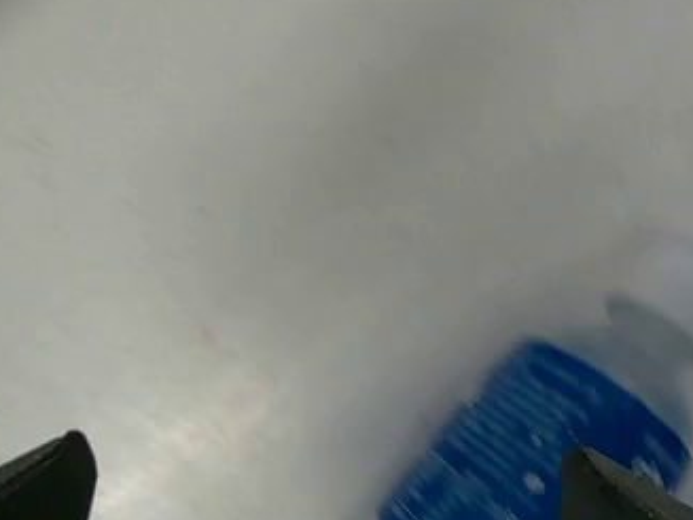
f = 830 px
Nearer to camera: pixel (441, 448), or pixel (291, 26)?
Pixel (441, 448).
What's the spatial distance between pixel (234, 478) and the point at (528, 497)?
107 millimetres.
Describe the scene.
A ridged blue object, with something clear or pale beside it, is at the lower right on a plain whitish surface. Dark gripper tips show at the bottom left and bottom right, and the rest of the surface looks empty.
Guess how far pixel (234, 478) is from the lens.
275 millimetres.
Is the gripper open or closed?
The gripper is open, with its two dark tips well apart.
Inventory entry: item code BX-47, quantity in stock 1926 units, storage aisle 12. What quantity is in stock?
The quantity in stock is 1926 units.
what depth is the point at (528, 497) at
213 millimetres.
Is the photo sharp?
No, the photo is blurry, especially around the object at the lower right.
